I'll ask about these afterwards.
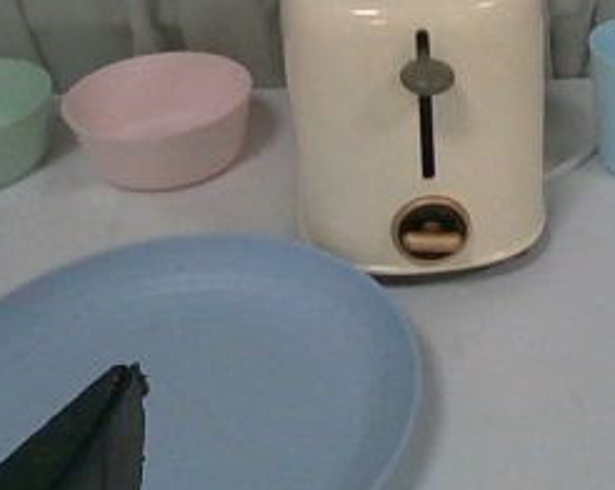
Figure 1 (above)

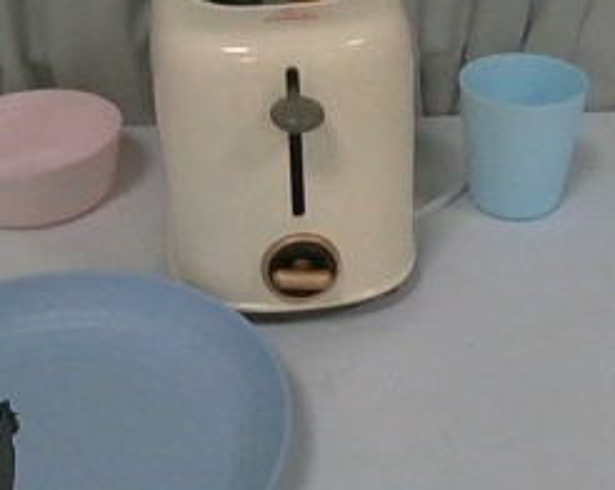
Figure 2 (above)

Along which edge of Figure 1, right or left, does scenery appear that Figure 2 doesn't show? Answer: left
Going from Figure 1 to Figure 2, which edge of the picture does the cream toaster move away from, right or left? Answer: right
